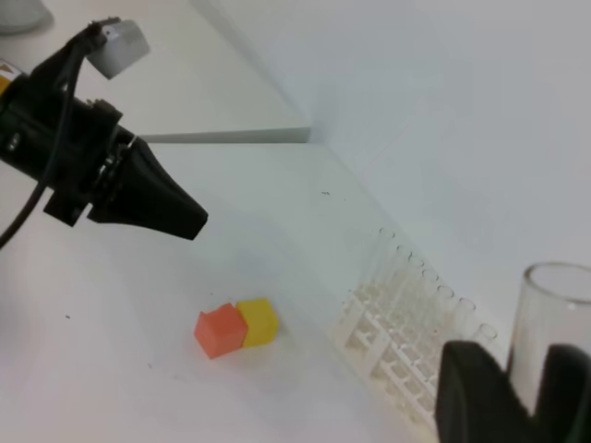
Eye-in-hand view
point <387, 223> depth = 87.2 cm
distance camera to point <310, 162> = 94.9 cm
farther from camera (point <427, 400> vs point <236, 216>) = Point <236, 216>
